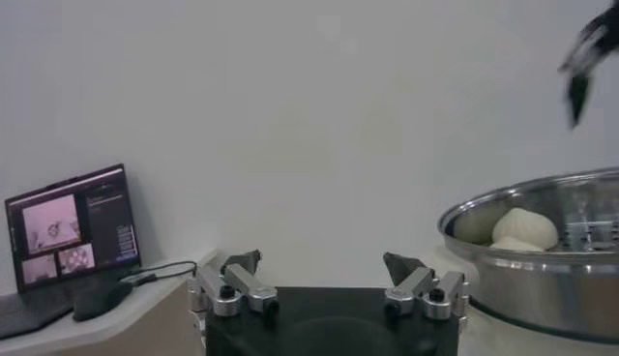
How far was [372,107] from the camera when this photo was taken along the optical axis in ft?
2.32

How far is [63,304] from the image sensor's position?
58.6cm

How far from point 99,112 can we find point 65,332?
55.7 centimetres

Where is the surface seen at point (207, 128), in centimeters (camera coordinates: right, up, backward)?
(-25.1, 12.4, -77.0)

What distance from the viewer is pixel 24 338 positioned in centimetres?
49.3

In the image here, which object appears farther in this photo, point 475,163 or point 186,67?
point 186,67

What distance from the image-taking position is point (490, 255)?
0.959 feet

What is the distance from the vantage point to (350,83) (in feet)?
2.34

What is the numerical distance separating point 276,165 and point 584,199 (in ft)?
1.83

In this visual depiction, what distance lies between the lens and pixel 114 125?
0.81 meters

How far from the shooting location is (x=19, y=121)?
0.85 meters

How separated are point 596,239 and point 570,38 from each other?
42.6 cm

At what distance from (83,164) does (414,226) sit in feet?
2.78

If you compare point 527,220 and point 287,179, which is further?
point 287,179

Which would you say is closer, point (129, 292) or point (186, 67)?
point (129, 292)

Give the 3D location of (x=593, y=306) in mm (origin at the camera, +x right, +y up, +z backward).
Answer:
(215, -96, -240)

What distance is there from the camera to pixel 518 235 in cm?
40.6

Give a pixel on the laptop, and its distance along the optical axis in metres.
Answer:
[73,230], 0.804 metres
